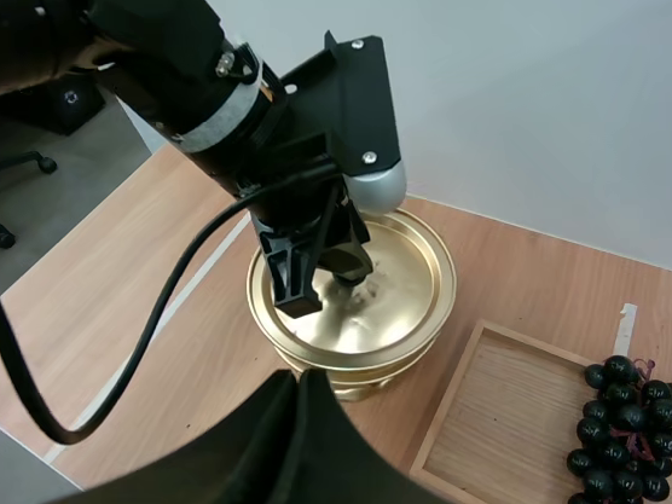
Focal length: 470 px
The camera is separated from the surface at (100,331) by 21.0 in.
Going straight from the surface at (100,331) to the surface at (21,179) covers 70.1 in.
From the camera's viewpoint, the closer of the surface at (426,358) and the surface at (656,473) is the surface at (656,473).
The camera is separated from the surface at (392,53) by 17.6 in.
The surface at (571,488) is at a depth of 14.0 in.
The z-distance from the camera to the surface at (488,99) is 16.9 in.
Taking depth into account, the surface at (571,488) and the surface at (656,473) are 2.5 in apart.
